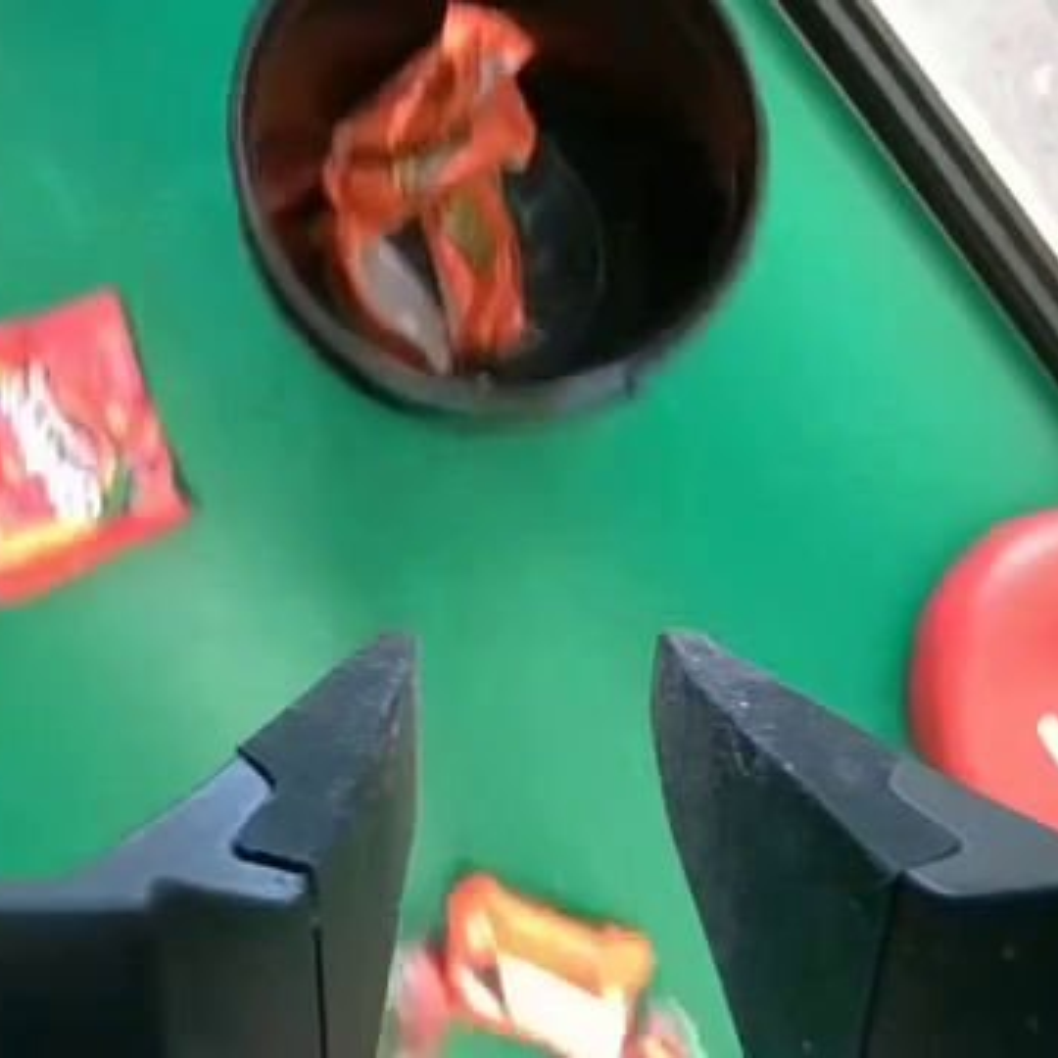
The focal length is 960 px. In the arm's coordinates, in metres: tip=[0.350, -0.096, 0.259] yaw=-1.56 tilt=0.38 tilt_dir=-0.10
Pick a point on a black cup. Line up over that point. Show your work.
Black cup: pixel (633, 195)
Where the gripper would land: (462, 582)
Offset right in the picture ~ 0.060 m
Offset up in the picture ~ 0.140 m
Picture right, in the arm's axes = (cos(yaw), sin(yaw)) = (cos(-1.56), sin(-1.56)) = (0.011, -1.000)
Picture up, in the arm's axes = (-sin(yaw), cos(yaw)) = (1.000, 0.011)
Move = offset right * picture right + offset up * picture up = 0.060 * (0.011, -1.000) + 0.140 * (1.000, 0.011) = (0.141, -0.058) m
Goal = tip + move = (0.350, -0.096) + (0.141, -0.058) = (0.491, -0.154) m
Length of the move = sqrt(0.141**2 + (-0.058)**2) = 0.152 m
Lined up already (within 0.02 m)? 0.152 >= 0.02, so no
